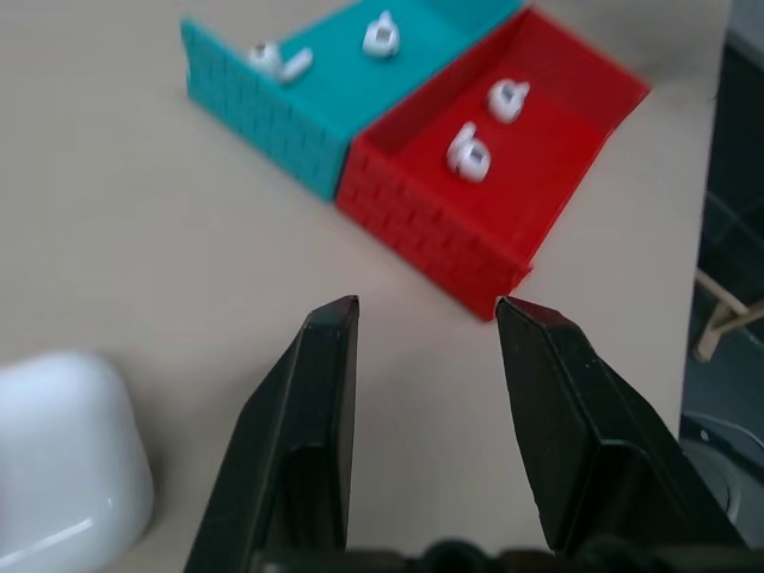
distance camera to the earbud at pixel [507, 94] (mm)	230
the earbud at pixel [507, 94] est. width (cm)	1.7
